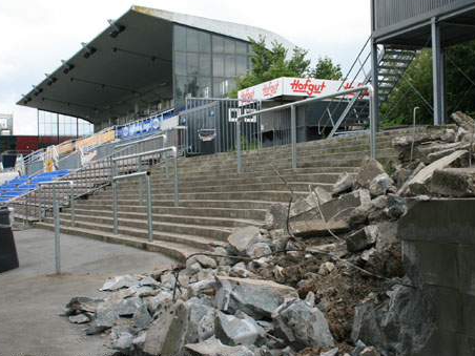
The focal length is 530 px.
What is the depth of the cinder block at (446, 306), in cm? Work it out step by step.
Edge pixels: (447, 287), (447, 329)
Real size ≈ 28.3 cm
Apparent size = 329 − 287 = 42 px
Depth = focal length × real size ÷ apparent size = 530 × 28.3 ÷ 42 = 357.1 cm
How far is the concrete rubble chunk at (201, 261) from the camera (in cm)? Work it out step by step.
Edge pixels: (186, 260), (217, 262)
Real size ≈ 37.9 cm
Apparent size = √((217 − 186)² + (262 − 260)²) = 31 px
Depth = focal length × real size ÷ apparent size = 530 × 37.9 ÷ 31 = 648.0 cm
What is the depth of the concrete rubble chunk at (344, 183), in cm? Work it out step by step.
Edge pixels: (331, 190), (354, 180)
Real size ≈ 31.6 cm
Apparent size = √((354 − 331)² + (190 − 180)²) = 25 px
Depth = focal length × real size ÷ apparent size = 530 × 31.6 ÷ 25 = 669.9 cm
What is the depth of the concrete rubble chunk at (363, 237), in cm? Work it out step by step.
Edge pixels: (346, 246), (377, 231)
Real size ≈ 32.0 cm
Apparent size = √((377 − 346)² + (246 − 231)²) = 34 px
Depth = focal length × real size ÷ apparent size = 530 × 32.0 ÷ 34 = 498.8 cm
